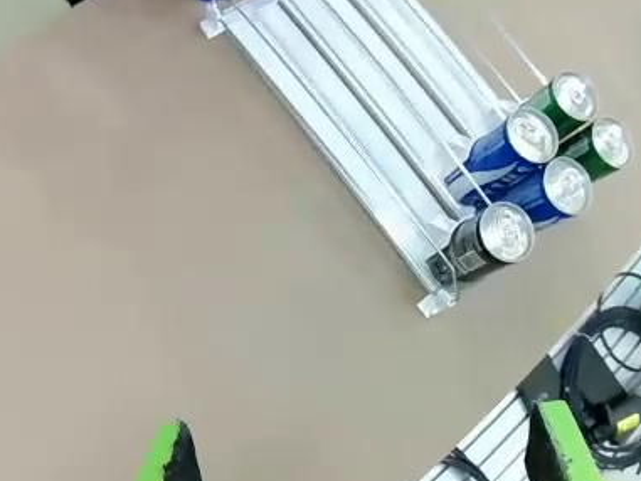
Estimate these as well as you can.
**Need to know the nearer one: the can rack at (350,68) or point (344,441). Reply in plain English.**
Of the can rack at (350,68) and point (344,441), the shallower in depth is point (344,441).

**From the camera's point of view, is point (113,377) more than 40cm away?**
yep

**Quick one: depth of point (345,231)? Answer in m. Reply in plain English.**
The distance from the camera to point (345,231) is 0.588m.

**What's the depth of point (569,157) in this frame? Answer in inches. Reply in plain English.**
Point (569,157) sits 21.7in from the camera.

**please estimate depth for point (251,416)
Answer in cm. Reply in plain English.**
The range from the camera to point (251,416) is 52.6cm.

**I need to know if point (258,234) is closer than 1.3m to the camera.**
yep

